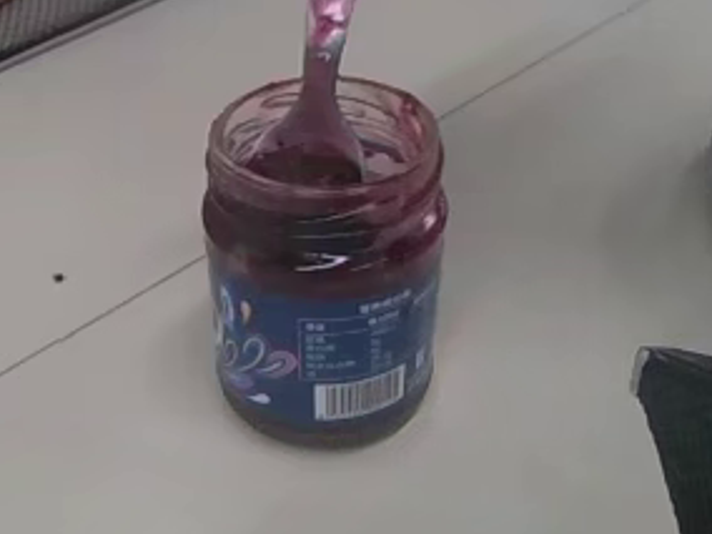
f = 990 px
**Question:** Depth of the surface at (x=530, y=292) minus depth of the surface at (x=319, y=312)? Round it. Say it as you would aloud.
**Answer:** Eight centimetres.

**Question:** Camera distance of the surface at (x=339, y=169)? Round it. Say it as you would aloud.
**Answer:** Twenty-three centimetres.

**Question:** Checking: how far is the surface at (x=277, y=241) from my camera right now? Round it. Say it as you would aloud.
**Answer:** Twenty-two centimetres.

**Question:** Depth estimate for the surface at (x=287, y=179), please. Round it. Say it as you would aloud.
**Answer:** Twenty-two centimetres.

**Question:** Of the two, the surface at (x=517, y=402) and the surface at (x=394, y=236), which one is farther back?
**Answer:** The surface at (x=517, y=402).

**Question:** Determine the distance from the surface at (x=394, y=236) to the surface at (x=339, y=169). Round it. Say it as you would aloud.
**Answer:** Two centimetres.

